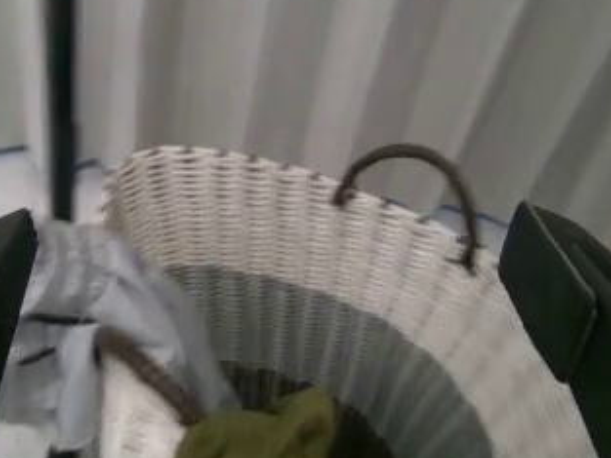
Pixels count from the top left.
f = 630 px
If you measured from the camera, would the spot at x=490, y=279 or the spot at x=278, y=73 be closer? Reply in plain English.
Of the spot at x=490, y=279 and the spot at x=278, y=73, the one in front from the camera's view is the spot at x=490, y=279.
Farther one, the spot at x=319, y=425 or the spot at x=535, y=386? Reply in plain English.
Of the spot at x=319, y=425 and the spot at x=535, y=386, the one with the larger depth is the spot at x=535, y=386.
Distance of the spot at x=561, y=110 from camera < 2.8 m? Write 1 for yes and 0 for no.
1
